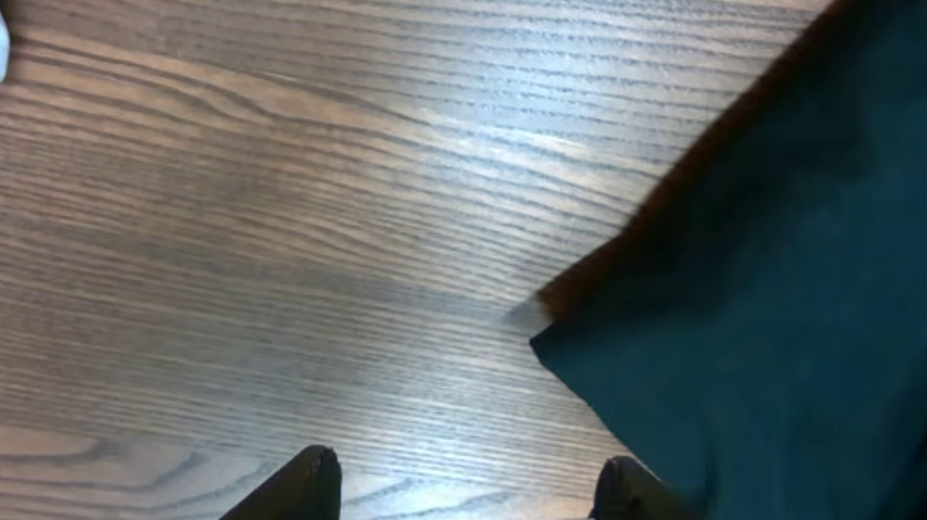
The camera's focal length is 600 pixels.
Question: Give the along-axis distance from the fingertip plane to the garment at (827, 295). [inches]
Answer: 6.5 inches

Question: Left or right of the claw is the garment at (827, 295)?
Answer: right

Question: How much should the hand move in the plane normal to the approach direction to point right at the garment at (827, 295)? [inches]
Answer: right: 6.3 inches; down: 2.2 inches

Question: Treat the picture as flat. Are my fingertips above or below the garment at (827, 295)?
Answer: below

